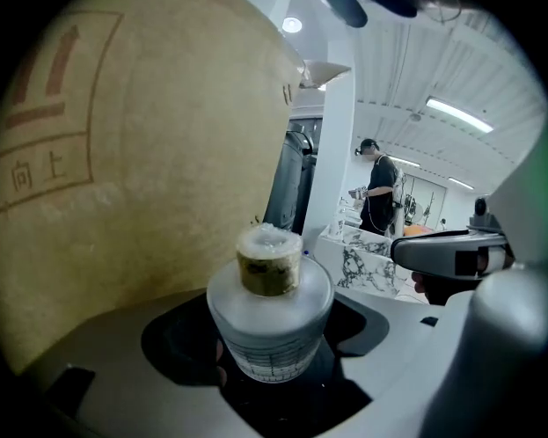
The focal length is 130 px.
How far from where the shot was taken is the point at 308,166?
1.236 m

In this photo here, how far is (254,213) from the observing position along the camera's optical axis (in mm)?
130

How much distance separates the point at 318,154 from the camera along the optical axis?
102.1cm

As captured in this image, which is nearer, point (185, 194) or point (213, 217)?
point (185, 194)

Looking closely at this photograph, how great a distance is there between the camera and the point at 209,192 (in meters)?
0.079

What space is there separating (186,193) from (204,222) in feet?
0.083

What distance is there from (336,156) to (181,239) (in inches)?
45.70

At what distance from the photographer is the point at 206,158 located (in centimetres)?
6.7

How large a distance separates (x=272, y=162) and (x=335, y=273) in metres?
0.632

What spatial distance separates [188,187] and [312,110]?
7.184 m

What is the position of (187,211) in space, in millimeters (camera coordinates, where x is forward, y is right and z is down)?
(71, -52, -5)

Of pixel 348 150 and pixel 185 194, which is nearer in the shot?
pixel 185 194

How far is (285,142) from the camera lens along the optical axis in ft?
2.011

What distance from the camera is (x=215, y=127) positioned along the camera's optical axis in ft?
0.202

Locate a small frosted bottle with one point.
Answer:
(271,300)

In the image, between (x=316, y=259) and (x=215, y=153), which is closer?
(x=215, y=153)

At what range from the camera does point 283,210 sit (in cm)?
76.8

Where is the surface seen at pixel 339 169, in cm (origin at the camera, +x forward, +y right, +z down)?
(96.3, 51.8, -39.8)
